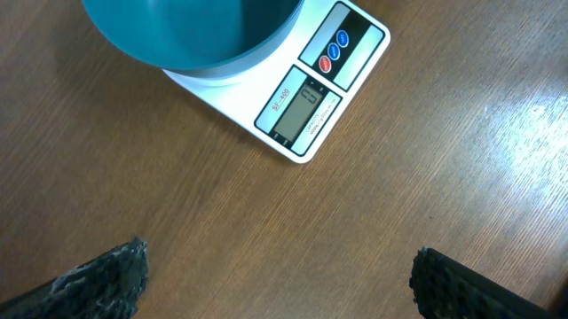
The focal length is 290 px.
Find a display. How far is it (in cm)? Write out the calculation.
Pixel: (304, 103)
Opposite edges: (282, 135), (314, 89)
Apparent size = √((314 − 282)² + (135 − 89)²) = 56 px
Physical size ≈ 5.2 cm
Depth = focal length × physical size ÷ apparent size = 290 × 5.2 ÷ 56 = 26.9 cm
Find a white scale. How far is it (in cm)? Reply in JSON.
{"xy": [287, 97], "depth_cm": 26.6}
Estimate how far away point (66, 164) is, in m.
0.300
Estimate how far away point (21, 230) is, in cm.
29.8
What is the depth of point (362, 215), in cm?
27.3
